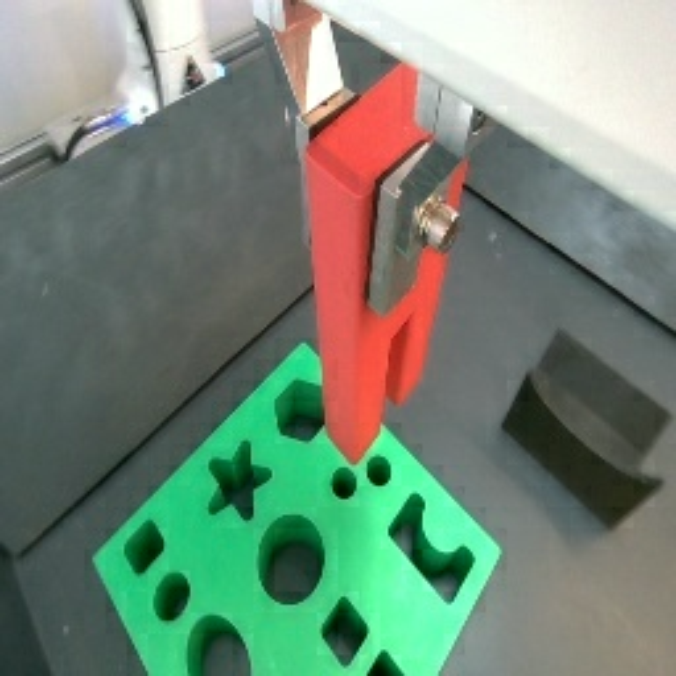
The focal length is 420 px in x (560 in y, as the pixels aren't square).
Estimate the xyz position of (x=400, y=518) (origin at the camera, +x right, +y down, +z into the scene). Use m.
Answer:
(0.060, 0.115, 0.355)

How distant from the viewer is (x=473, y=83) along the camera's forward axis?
0.075m

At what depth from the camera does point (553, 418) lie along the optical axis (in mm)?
377

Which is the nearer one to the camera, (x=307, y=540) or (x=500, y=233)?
(x=307, y=540)

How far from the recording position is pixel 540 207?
0.568 m

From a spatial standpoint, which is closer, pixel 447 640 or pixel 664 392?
pixel 447 640

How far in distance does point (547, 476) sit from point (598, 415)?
0.260 ft

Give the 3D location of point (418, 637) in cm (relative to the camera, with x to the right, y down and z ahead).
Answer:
(6.4, 16.0, 29.6)

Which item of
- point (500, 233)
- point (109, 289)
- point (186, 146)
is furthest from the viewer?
point (500, 233)

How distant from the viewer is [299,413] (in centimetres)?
43.3

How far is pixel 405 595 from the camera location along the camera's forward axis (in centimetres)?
30.9

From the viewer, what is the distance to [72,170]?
370mm

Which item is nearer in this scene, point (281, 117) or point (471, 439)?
point (471, 439)

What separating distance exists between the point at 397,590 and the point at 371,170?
0.264 m

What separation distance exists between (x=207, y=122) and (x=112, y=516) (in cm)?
31.0

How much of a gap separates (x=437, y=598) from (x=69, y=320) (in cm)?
36.0

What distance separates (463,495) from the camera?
0.398m

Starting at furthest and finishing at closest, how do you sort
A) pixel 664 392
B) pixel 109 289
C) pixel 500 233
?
pixel 500 233, pixel 664 392, pixel 109 289

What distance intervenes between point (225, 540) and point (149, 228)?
23.8 centimetres

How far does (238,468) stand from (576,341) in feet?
1.200

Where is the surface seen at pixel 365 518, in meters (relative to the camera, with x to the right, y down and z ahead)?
(0.029, 0.109, 0.337)

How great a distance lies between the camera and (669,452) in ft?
1.373

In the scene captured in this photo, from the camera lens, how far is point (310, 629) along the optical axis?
0.298m
